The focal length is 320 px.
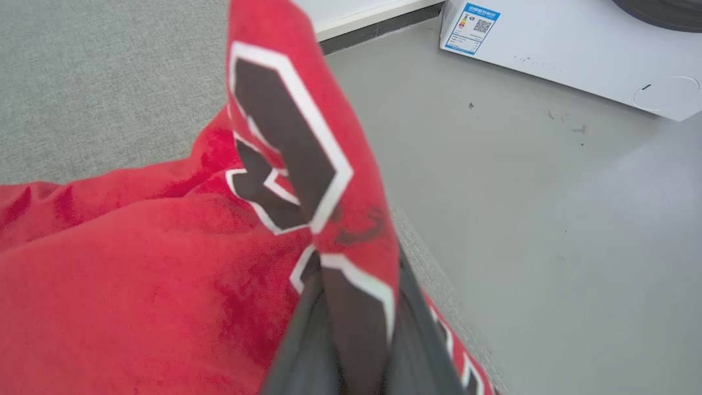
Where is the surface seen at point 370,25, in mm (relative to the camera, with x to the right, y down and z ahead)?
(42, -358, 666)

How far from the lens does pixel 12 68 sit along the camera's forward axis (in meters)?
0.188

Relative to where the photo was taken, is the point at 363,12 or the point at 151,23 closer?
the point at 151,23

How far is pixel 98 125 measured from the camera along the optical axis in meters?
0.181

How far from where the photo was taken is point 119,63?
7.99 inches

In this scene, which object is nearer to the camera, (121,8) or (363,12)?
(121,8)

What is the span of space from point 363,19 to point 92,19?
54.4 cm

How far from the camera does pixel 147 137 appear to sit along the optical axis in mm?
183

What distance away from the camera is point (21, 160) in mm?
165

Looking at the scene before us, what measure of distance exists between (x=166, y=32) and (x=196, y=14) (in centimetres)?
3.0

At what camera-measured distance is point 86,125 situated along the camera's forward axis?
179mm

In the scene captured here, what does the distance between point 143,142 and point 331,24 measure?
1.865 ft

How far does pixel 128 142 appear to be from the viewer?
0.179 m

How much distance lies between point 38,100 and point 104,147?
0.054 m

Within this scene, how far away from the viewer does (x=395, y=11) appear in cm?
67.7

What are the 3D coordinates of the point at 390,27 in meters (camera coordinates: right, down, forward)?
(0.085, -0.367, 0.690)

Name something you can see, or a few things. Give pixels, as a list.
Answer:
- garment (102, 295)
- blue label (471, 28)
- white washing machine (559, 40)
